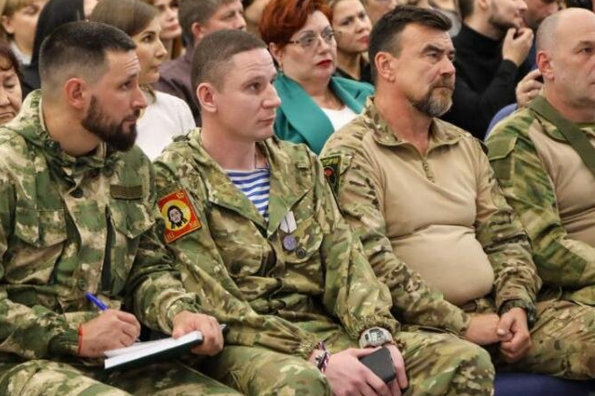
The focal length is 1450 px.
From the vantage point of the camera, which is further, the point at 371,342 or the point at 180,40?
the point at 180,40

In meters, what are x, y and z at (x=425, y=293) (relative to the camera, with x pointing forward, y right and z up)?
(3.31, 0.29, -0.22)

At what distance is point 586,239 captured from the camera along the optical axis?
368cm

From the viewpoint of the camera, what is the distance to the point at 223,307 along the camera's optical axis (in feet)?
10.1

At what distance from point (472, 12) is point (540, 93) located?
156 cm

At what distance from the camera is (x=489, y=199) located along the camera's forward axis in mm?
3532

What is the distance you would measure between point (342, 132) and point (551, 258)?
593 mm

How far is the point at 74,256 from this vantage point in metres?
2.91

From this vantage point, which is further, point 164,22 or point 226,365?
point 164,22

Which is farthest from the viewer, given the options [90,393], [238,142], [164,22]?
[164,22]

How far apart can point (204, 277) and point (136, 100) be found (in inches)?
15.8

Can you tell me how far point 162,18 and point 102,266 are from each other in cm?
244

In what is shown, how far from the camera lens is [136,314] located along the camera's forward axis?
305cm

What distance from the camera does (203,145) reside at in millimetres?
3259

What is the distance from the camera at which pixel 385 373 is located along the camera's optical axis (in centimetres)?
299

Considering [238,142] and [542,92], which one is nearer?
[238,142]

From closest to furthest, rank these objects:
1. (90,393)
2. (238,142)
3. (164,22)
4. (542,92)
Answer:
(90,393) → (238,142) → (542,92) → (164,22)

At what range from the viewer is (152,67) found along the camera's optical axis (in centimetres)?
422

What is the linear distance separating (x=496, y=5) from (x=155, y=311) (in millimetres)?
2680

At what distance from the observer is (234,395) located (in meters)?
2.85

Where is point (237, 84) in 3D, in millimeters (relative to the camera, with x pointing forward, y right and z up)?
(3219, -133, 253)

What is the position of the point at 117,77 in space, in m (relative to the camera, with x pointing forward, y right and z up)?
(3.00, -0.38, 0.25)

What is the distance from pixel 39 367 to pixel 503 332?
1.08m
